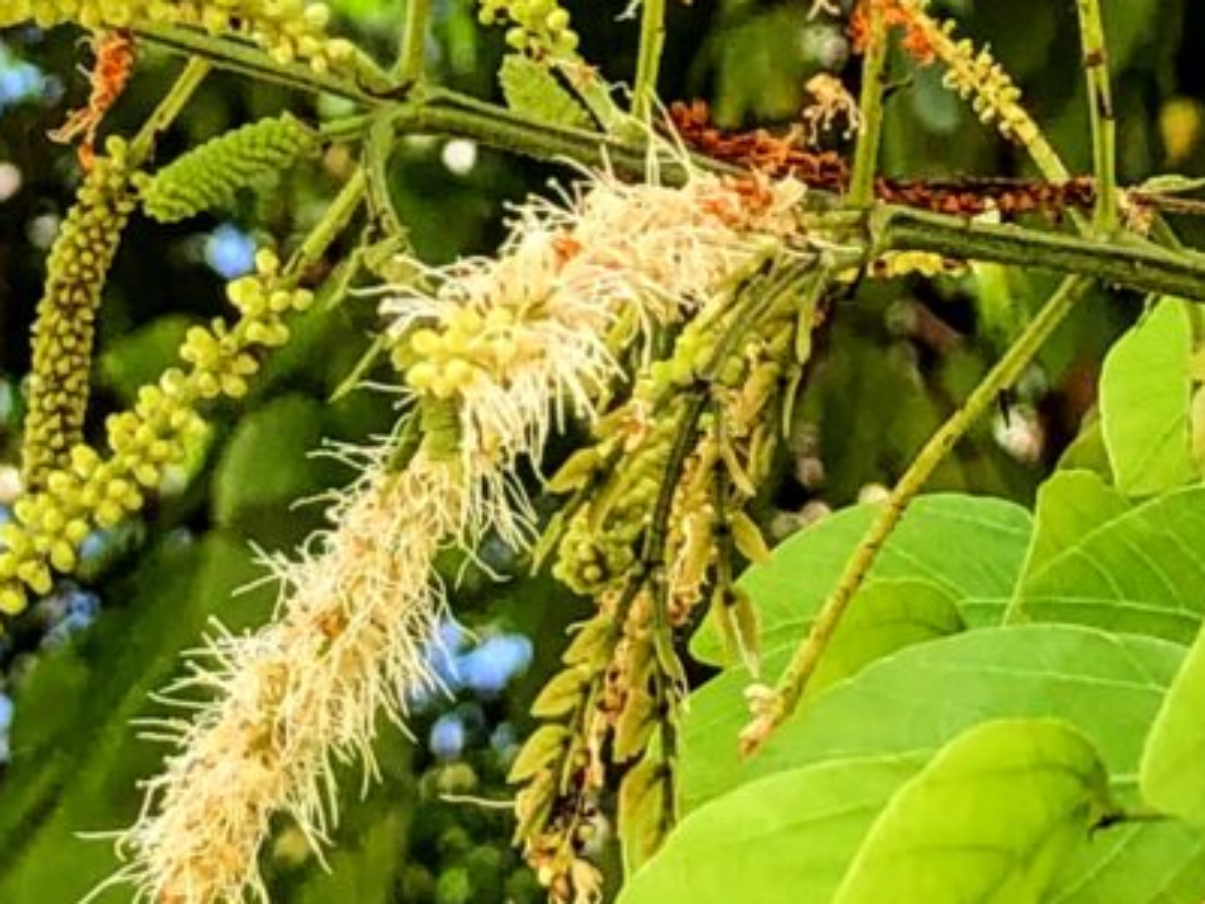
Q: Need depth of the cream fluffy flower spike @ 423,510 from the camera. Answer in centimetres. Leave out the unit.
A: 52.0
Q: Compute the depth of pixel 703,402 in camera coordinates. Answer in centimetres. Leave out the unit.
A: 52.0
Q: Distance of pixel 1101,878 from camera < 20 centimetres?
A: no
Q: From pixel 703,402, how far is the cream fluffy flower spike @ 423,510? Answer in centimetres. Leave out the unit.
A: 3.6
